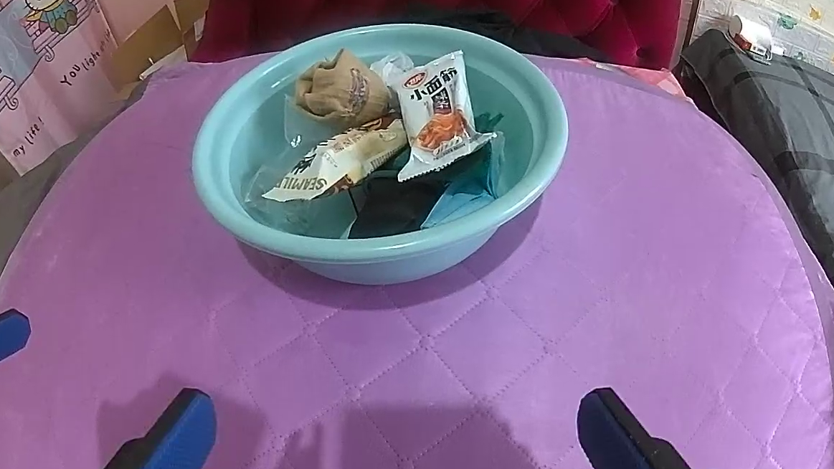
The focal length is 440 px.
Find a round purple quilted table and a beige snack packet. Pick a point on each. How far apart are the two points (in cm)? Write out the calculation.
Round purple quilted table: pixel (408, 411), depth ~ 26.6 cm
Beige snack packet: pixel (335, 164), depth ~ 30.0 cm
Difference across the image ~ 17.0 cm
Depth difference = 30.0 - 26.6 = 3.4 cm
Straight-line distance = sqrt(difference across the image**2 + depth difference**2) = sqrt(17.0**2 + 3.4**2) = 17.3 cm
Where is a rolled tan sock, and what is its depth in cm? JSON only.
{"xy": [339, 90], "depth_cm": 32.2}
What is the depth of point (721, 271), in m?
0.29
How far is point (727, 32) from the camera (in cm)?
88.3
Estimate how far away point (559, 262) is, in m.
0.31
